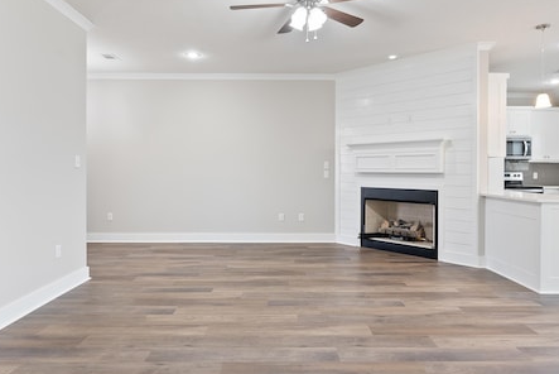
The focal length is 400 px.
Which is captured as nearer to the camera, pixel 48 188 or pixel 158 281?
pixel 48 188

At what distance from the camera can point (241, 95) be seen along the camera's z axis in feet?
21.8

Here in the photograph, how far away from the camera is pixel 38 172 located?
3.55 meters

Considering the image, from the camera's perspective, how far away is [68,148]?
4042 millimetres

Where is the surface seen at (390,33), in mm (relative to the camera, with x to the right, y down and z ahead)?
(1274, -1764, 4559)

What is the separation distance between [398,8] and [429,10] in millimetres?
342

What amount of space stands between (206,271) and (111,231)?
2670 mm

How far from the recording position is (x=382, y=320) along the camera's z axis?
323 centimetres

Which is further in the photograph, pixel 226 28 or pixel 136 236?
pixel 136 236

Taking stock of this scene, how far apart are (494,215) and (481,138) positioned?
978 millimetres

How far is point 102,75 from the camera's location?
6602mm

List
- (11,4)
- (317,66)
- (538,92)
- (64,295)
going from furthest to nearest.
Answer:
1. (538,92)
2. (317,66)
3. (64,295)
4. (11,4)

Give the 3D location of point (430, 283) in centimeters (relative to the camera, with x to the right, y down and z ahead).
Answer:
(160, 102, 429)

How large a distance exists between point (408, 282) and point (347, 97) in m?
3.22

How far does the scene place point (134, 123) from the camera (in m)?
6.64

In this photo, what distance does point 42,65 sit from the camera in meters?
3.59

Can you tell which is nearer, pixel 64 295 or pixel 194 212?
pixel 64 295

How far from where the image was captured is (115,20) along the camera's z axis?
4243mm

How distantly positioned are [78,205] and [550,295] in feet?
15.8

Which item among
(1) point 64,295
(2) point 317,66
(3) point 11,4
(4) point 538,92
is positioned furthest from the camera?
(4) point 538,92

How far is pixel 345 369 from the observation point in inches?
96.5

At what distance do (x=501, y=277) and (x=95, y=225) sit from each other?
5.94 meters

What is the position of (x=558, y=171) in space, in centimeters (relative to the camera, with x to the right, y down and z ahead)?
(533, -31, 766)
